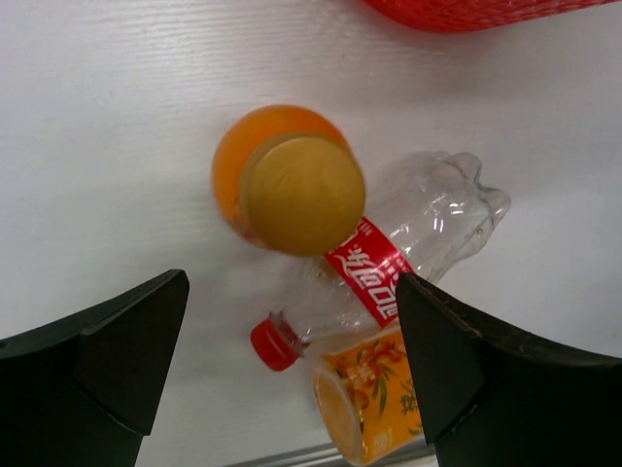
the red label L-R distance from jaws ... 4 centimetres right.
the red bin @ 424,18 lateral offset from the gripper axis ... 7 centimetres right.
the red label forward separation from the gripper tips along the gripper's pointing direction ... 3 centimetres.
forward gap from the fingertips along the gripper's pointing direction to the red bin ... 14 centimetres.
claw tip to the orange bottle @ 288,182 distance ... 5 centimetres.
